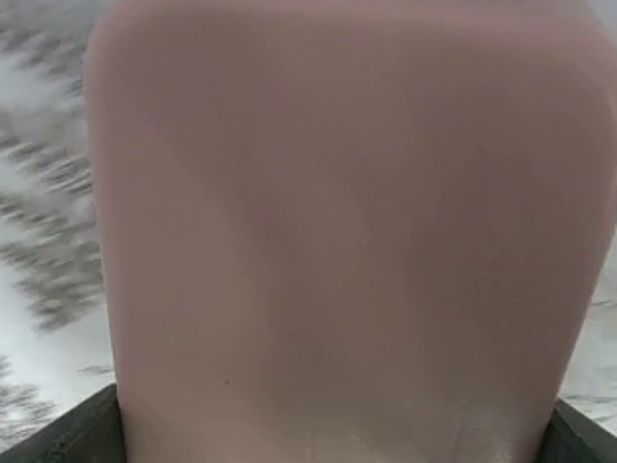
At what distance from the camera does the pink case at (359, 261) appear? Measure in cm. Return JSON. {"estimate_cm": 10.2}
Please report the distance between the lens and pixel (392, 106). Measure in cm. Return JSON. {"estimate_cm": 9.2}
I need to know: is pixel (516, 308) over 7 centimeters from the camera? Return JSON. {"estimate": true}
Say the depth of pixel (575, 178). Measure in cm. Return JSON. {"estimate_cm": 9.2}
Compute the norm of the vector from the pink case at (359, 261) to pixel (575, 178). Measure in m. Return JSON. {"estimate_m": 0.029}
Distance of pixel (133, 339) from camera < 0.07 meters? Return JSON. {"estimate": false}
